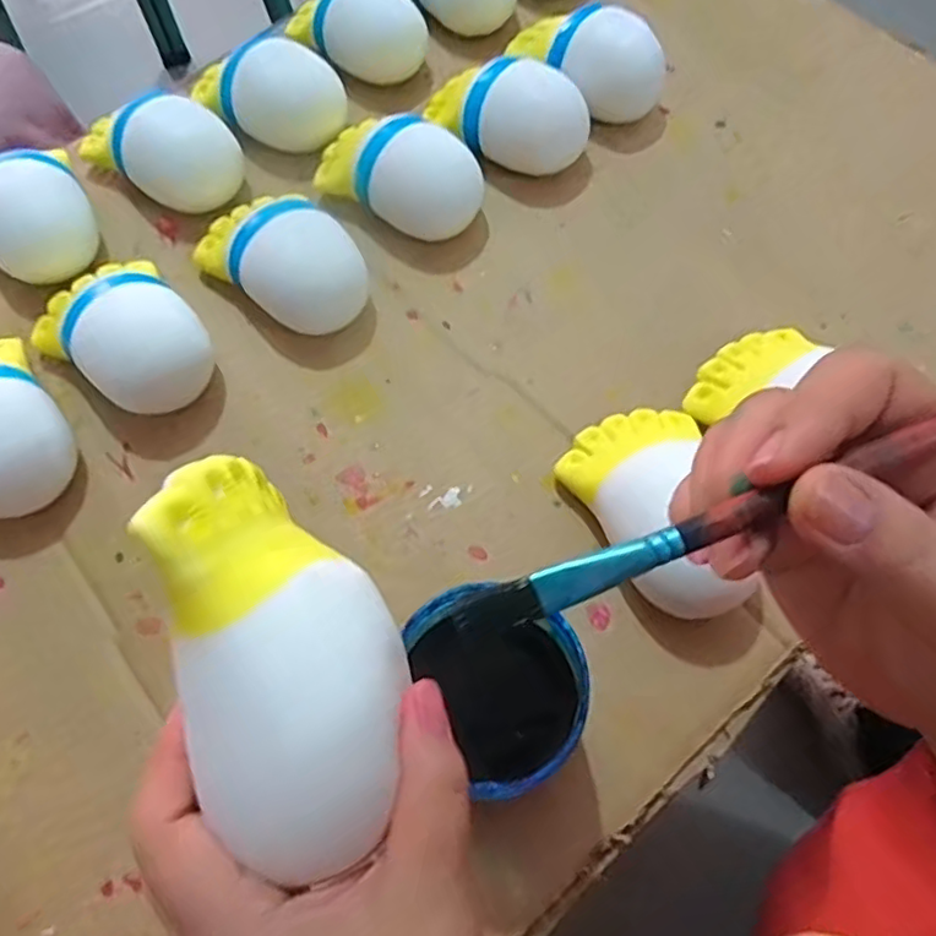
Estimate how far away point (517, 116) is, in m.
0.471
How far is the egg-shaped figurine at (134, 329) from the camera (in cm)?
43.3
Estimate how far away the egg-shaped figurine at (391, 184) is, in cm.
48.3
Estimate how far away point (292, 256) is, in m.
0.429
